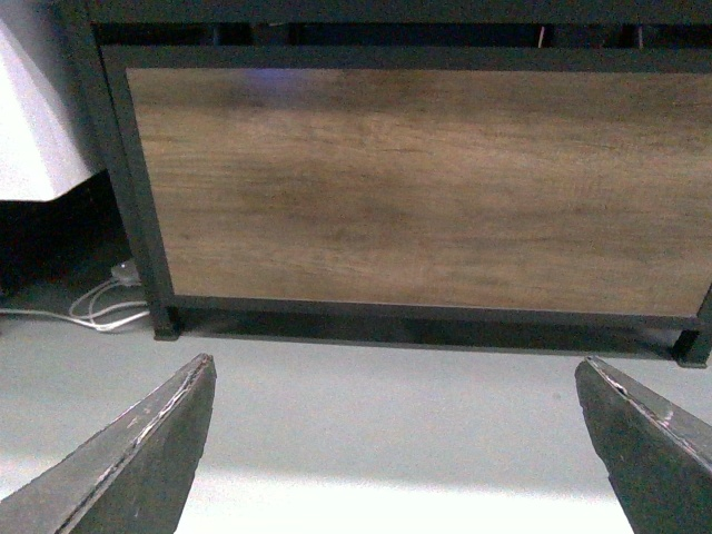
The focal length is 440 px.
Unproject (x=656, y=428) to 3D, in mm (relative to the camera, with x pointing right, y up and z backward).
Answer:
(52, -27, -76)

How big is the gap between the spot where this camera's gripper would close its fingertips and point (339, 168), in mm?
586

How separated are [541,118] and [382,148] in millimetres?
221

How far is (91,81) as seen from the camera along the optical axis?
2.043 ft

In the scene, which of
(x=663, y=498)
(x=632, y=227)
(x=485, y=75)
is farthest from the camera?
(x=632, y=227)

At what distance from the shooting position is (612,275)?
2.379 ft

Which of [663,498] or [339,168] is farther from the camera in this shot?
[339,168]

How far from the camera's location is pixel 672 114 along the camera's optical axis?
591mm

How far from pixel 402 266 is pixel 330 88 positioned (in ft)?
0.989

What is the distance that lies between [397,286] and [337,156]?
249mm

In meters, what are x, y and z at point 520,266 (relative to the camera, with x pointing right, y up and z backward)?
(0.270, 0.009, -0.728)

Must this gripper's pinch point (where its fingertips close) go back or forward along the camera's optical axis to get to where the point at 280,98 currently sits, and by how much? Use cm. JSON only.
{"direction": "forward", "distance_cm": 51.0}

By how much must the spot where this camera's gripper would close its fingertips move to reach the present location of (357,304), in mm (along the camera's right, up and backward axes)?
(-5, -35, -694)

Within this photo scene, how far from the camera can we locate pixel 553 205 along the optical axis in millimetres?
668

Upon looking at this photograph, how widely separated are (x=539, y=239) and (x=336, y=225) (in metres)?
0.322

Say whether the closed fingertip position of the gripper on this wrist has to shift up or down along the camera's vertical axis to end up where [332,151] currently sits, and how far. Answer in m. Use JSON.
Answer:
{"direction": "up", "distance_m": 0.198}

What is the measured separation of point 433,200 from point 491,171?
0.305ft

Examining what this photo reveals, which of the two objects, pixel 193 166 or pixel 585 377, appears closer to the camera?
pixel 585 377

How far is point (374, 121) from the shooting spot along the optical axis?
0.619m

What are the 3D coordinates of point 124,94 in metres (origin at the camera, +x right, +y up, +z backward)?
(-0.329, 0.253, -0.623)

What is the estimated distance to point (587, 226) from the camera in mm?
683

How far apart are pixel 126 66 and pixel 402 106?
0.384 m

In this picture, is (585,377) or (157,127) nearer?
(585,377)

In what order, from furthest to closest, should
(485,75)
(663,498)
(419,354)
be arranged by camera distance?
(419,354) > (485,75) > (663,498)

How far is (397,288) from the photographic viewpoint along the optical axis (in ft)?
2.523

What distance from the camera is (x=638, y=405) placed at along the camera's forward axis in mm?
80

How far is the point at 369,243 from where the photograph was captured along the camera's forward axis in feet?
2.374
